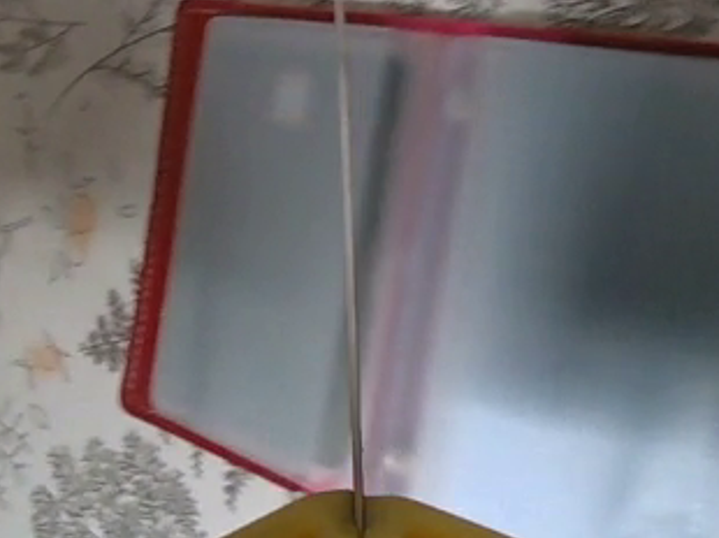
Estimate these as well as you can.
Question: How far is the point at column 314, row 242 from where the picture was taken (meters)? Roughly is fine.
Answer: 0.20 m

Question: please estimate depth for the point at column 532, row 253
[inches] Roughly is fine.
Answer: 7 in

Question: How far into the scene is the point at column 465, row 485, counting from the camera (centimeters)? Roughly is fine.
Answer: 18 cm

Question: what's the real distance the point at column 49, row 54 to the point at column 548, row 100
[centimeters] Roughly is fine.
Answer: 16 cm

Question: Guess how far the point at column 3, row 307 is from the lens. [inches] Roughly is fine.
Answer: 11 in

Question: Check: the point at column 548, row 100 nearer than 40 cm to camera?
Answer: yes

